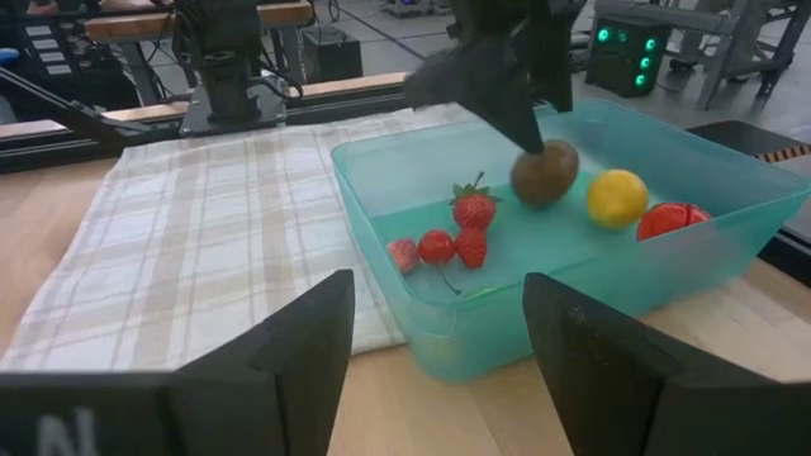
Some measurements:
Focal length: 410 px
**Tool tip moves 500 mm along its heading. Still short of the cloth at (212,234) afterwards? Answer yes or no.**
No

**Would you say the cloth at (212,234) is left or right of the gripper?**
left

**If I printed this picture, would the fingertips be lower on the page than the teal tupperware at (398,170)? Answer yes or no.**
Yes

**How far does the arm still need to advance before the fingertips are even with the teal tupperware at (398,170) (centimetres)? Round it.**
24

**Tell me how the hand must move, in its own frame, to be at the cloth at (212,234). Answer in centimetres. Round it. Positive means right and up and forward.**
-17, -7, 22

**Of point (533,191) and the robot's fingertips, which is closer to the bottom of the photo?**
The robot's fingertips

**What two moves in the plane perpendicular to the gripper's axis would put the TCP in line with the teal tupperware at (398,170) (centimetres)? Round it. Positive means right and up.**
-2, -2

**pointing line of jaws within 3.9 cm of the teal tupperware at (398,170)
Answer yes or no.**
Yes

